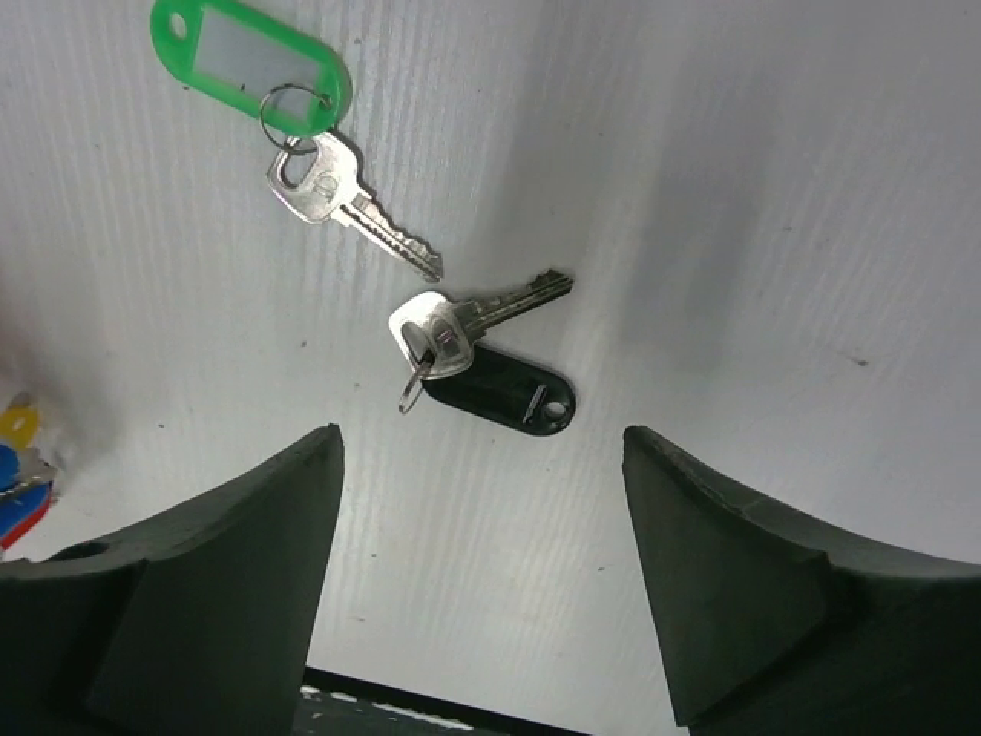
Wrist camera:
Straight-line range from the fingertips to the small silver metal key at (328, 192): 7.6 cm.
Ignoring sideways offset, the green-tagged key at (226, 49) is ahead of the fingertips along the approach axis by 6.8 cm.
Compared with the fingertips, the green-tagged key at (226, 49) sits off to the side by 6.1 cm to the left.
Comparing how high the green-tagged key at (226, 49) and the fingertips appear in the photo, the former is higher.
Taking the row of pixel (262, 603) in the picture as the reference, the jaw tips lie above it.
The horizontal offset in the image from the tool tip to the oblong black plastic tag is 0.5 cm to the right.
